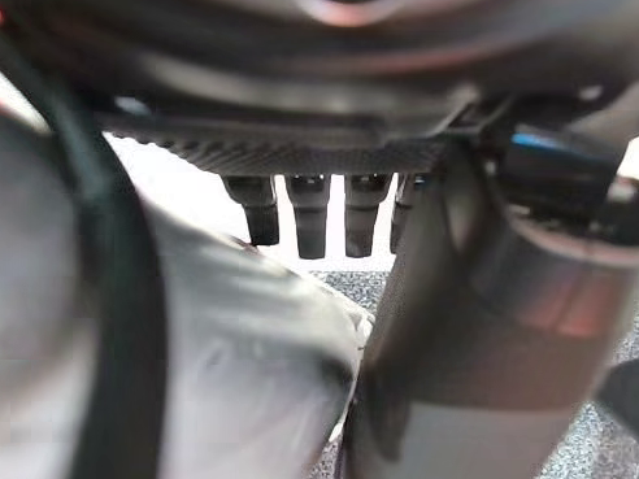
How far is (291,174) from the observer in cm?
8.9

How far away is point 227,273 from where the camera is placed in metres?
0.079

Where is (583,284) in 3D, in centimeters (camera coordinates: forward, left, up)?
(5.3, -3.8, -0.6)

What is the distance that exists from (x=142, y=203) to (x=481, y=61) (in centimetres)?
5.6

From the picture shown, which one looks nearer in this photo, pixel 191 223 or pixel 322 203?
pixel 191 223

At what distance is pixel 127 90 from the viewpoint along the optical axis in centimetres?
6.1

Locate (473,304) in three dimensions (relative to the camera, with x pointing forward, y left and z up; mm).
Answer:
(60, -25, -10)

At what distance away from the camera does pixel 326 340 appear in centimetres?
9.1

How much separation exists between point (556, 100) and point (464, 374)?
0.045 metres

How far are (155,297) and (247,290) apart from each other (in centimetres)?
2.1

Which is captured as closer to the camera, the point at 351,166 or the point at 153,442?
the point at 153,442

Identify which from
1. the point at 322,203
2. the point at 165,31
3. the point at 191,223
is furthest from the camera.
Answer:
the point at 322,203

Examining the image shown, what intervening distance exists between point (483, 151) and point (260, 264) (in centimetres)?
5.3

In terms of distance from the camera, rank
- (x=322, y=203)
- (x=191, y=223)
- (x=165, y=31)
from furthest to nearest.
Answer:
(x=322, y=203), (x=191, y=223), (x=165, y=31)

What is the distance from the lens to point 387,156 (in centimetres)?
7.5

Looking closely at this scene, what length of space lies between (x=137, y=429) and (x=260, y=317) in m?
0.029

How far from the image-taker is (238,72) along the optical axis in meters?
0.058

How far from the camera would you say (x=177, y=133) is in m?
0.069

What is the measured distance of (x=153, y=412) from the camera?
0.194 feet

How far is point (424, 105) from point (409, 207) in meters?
0.084

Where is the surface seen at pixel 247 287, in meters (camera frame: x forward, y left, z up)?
(0.081, 0.015, -0.010)

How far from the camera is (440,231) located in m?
0.064

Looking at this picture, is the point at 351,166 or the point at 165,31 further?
the point at 351,166
